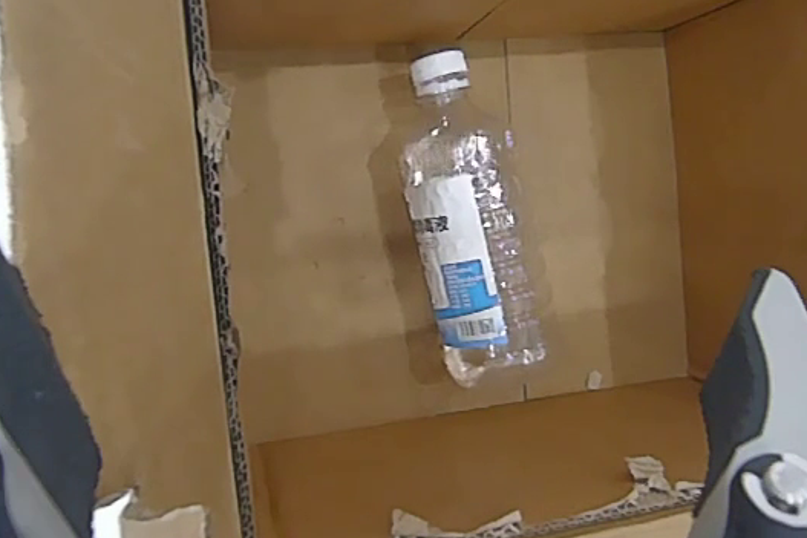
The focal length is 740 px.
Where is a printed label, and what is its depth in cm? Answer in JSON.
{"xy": [446, 218], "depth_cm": 38.1}
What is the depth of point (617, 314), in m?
0.46
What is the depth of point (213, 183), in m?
0.24
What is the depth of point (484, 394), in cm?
44.2
